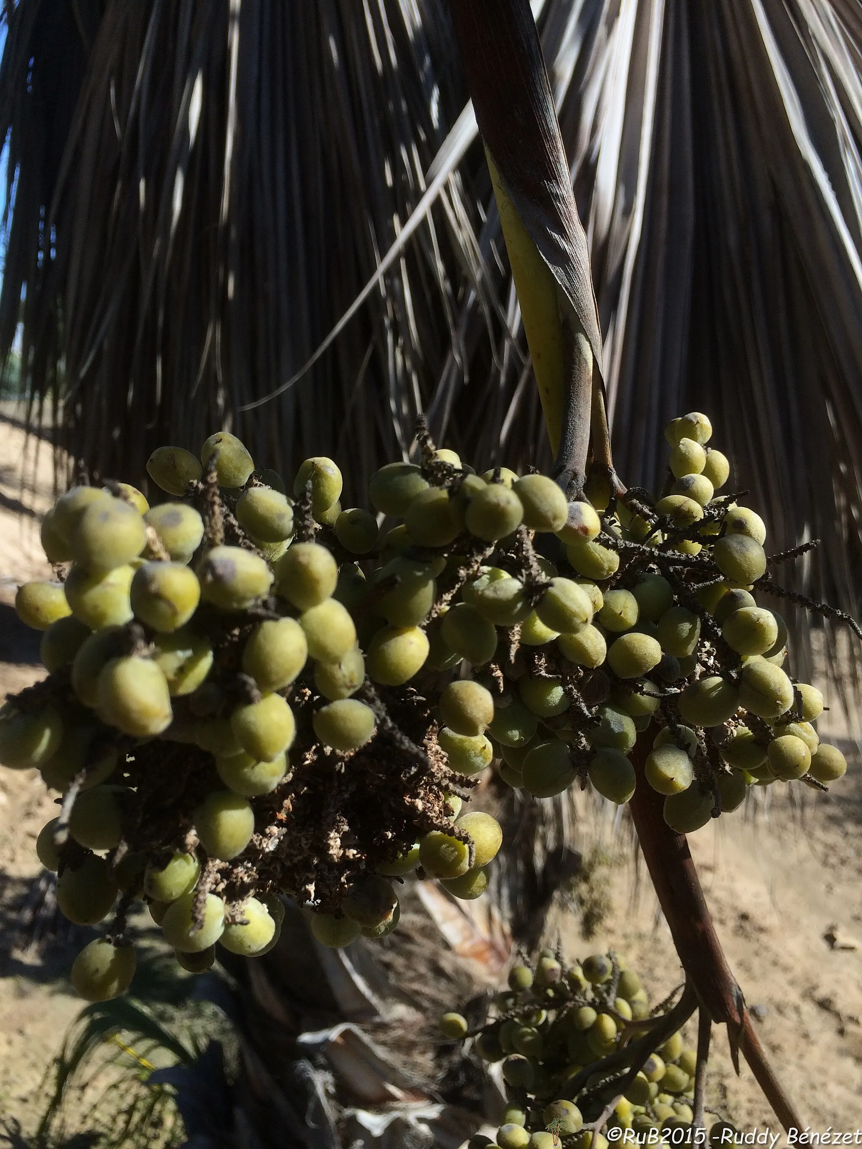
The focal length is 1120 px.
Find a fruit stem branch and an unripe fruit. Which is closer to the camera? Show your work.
Fruit stem branch: at (699, 934), depth ≈ 51.2 cm
Unripe fruit: at (134, 696), depth ≈ 29.7 cm
Depths: 29.7 < 51.2
Closer: unripe fruit
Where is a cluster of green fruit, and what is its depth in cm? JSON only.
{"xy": [650, 647], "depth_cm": 39.1}
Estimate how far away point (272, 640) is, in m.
0.313
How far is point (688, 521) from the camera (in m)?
0.433
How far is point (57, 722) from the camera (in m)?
0.328
